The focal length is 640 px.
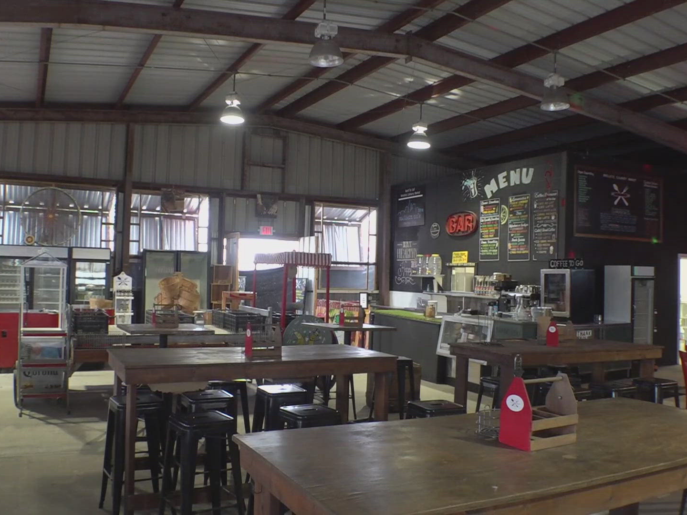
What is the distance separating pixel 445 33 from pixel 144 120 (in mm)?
5762

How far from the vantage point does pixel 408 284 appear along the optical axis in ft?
40.3

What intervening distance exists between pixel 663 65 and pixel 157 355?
6.70 m

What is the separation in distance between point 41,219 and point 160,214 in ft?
6.30

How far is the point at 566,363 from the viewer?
5.17 meters

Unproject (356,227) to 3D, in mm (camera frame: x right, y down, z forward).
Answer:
(271, -616, 13142)

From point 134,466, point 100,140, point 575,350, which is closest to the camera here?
point 134,466

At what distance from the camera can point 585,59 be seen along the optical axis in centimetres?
789

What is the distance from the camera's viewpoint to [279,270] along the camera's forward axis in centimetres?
944

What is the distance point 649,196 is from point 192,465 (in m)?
8.83

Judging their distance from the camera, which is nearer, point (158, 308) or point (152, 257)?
point (158, 308)

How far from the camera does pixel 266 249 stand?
12119mm

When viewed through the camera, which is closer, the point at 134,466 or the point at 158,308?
the point at 134,466

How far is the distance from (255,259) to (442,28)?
4.30 m

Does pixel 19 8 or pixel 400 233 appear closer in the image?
pixel 19 8

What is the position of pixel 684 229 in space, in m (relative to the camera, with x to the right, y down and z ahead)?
(5.56, -0.46, 10.39)

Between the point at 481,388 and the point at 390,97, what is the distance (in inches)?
244

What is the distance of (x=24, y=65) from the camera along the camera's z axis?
8434mm

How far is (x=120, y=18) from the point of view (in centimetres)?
649

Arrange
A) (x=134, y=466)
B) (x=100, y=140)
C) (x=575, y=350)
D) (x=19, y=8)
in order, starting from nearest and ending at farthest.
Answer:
1. (x=134, y=466)
2. (x=575, y=350)
3. (x=19, y=8)
4. (x=100, y=140)

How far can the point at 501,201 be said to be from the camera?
10.0 meters

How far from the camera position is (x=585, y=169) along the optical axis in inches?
358

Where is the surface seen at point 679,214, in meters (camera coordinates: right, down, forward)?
(5.42, -0.70, 10.30)
